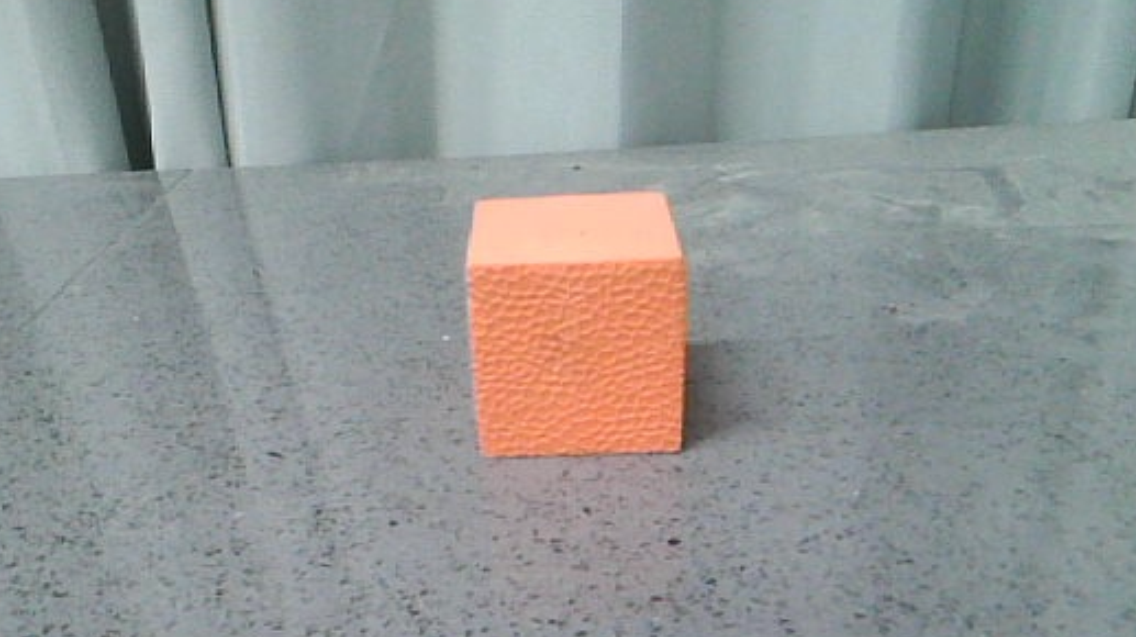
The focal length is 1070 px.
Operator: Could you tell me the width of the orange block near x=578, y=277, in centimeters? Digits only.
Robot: 6.1
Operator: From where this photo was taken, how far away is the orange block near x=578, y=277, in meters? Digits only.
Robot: 0.294
